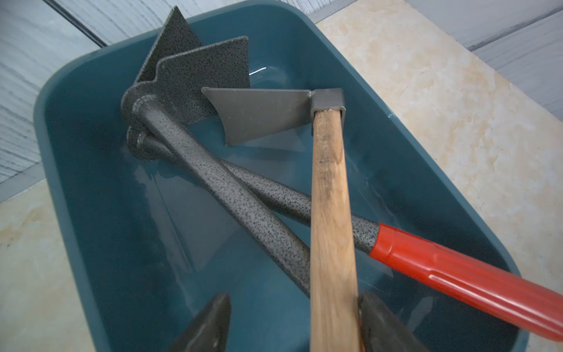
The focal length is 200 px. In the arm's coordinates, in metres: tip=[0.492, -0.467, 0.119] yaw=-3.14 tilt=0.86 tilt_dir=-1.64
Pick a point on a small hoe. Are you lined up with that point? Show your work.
Small hoe: pixel (330, 198)
Going straight down, the gripper lands at: (278, 284)
Error right in the picture ≈ 0.026 m
Error up in the picture ≈ 0.049 m
Picture right, in the arm's axes = (cos(yaw), sin(yaw)) = (cos(-3.14), sin(-3.14)) = (-1.000, -0.002)
Picture up, in the arm's axes = (-sin(yaw), cos(yaw)) = (0.002, -1.000)
Move = error right × picture right + error up × picture up = 0.026 × (-1.000, -0.002) + 0.049 × (0.002, -1.000) = (-0.026, -0.049) m
Target = tip + move = (0.492, -0.467) + (-0.026, -0.049) = (0.466, -0.516) m
Length of the move = √((-0.026)² + (-0.049)²) = 0.055 m
Lined up (within 0.02 m)? 0.055 ≥ 0.02, so no
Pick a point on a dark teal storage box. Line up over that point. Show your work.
Dark teal storage box: pixel (91, 213)
Going straight down, the gripper lands at: (278, 284)
Error right in the picture ≈ -0.143 m
Error up in the picture ≈ 0.048 m
Picture right, in the arm's axes = (cos(yaw), sin(yaw)) = (cos(-3.14), sin(-3.14)) = (-1.000, -0.002)
Picture up, in the arm's axes = (-sin(yaw), cos(yaw)) = (0.002, -1.000)
Move = error right × picture right + error up × picture up = -0.143 × (-1.000, -0.002) + 0.048 × (0.002, -1.000) = (0.143, -0.048) m
Target = tip + move = (0.492, -0.467) + (0.143, -0.048) = (0.635, -0.515) m
Length of the move = √(0.143² + (-0.048)²) = 0.151 m
Lined up before the move (within 0.02 m)? 0.151 ≥ 0.02, so no
